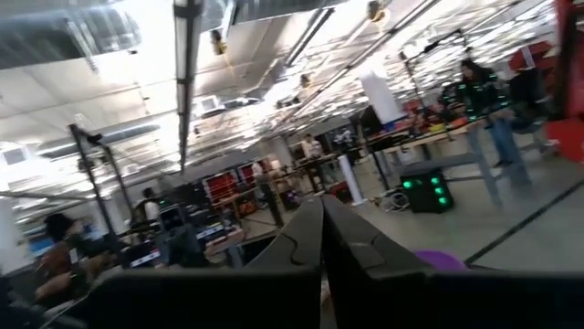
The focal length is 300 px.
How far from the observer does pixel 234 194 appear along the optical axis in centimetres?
462.9

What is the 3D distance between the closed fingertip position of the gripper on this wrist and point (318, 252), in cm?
4.3

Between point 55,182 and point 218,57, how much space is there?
113.47 inches

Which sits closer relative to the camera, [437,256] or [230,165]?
[437,256]

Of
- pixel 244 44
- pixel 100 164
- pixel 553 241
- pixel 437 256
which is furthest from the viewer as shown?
pixel 100 164

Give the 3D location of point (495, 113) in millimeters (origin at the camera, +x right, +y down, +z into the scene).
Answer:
(2255, -539, 3232)

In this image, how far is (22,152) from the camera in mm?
3858

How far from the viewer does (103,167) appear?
4.00 m

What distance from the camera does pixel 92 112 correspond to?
3.90 meters

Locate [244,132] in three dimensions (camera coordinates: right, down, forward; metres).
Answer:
(-0.762, -0.486, 4.836)

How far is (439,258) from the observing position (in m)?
0.39

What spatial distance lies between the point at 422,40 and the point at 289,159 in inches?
104.81

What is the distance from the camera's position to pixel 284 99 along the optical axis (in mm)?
4893

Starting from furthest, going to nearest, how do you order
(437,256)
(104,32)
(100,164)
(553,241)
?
(100,164) → (104,32) → (553,241) → (437,256)

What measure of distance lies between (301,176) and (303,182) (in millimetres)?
93

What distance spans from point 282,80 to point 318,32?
3.407ft

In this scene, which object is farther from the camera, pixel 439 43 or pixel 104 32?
pixel 439 43

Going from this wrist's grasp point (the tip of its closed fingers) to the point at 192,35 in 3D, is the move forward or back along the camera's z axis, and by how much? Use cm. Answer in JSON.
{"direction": "forward", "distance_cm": 239.1}

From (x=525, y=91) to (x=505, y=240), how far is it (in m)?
2.08

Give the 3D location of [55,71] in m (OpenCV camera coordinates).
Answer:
(-2.443, -0.942, 3.043)

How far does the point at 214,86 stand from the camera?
14.266 ft

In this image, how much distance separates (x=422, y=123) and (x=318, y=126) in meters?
1.71

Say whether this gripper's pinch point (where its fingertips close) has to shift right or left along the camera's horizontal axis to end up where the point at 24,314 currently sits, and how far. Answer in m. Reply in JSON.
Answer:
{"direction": "left", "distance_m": 0.538}

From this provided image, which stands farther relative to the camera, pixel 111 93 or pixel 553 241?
pixel 111 93

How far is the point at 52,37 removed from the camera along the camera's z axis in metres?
2.32

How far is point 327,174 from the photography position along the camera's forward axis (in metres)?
4.82

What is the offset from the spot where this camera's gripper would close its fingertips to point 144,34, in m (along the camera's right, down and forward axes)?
(-1.325, -1.172, 2.535)
